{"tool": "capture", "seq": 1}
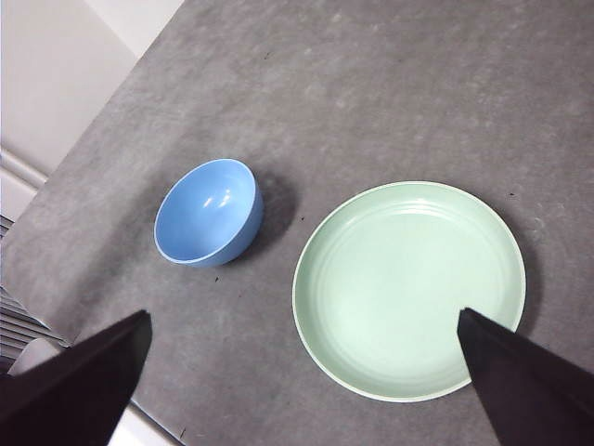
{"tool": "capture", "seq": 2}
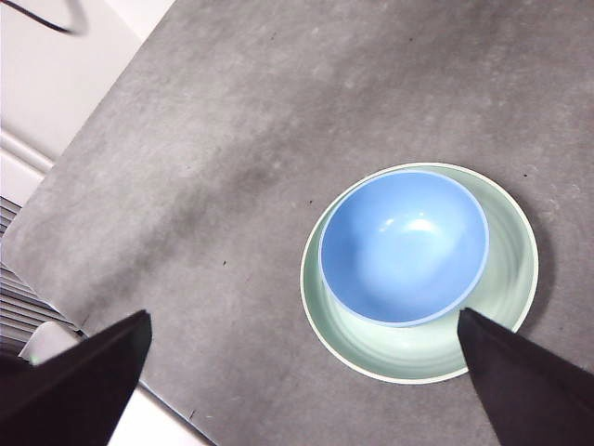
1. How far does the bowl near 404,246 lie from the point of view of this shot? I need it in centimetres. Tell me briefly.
I'd say 38.7 cm.
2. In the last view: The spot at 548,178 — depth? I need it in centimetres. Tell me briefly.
36.2 cm.
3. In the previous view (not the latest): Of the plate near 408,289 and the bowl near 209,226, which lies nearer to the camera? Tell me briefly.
The plate is closest.
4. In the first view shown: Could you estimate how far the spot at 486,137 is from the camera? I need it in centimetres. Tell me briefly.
Somewhere near 41.9 cm.
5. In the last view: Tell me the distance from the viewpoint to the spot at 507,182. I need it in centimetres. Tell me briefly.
That's 37.6 cm.
